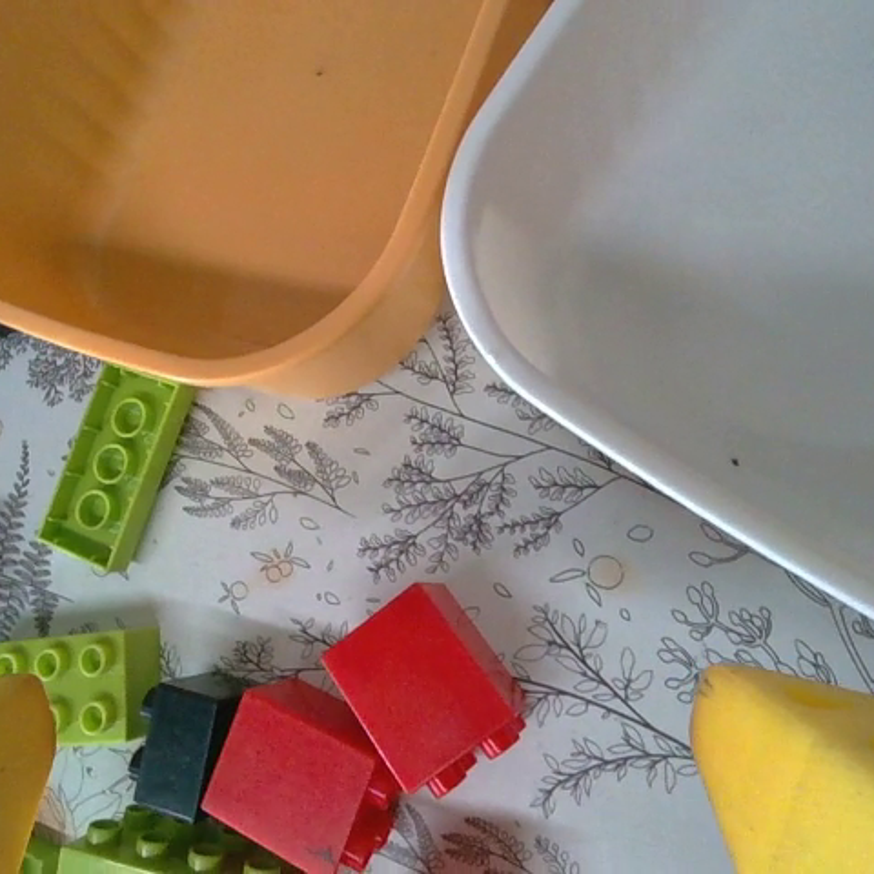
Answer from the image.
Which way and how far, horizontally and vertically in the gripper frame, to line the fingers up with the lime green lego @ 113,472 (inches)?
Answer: Shift 3.3 inches left and 1.5 inches down.
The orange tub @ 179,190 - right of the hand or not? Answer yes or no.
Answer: No.
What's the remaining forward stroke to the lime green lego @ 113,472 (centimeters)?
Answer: About 13.9 centimeters, forward only.
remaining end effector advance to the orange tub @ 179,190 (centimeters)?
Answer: Close to 20.0 centimeters.
